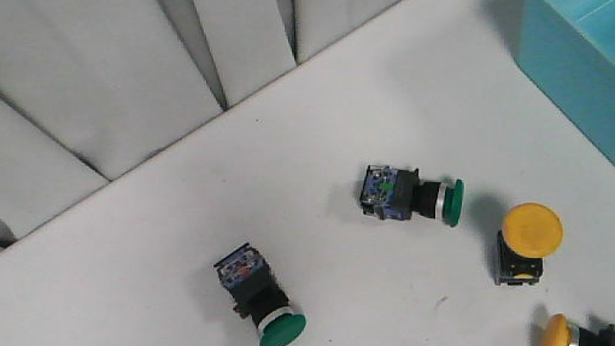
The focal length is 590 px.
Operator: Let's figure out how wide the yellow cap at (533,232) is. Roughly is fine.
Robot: 38 mm
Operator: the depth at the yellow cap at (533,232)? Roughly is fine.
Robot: 385 mm
